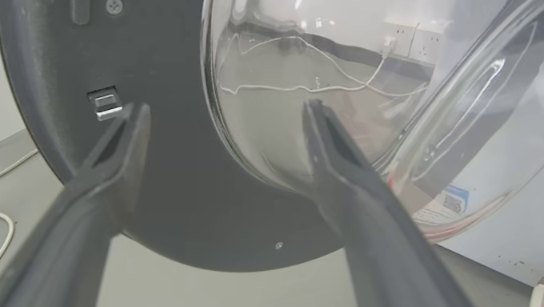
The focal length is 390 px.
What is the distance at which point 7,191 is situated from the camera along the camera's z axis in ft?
3.050

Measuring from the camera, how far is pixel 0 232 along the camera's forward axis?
83.0 centimetres

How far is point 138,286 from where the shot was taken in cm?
66.1

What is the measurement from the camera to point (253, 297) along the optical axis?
658mm

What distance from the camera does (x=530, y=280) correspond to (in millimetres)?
627

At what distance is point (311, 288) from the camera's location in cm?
67.3
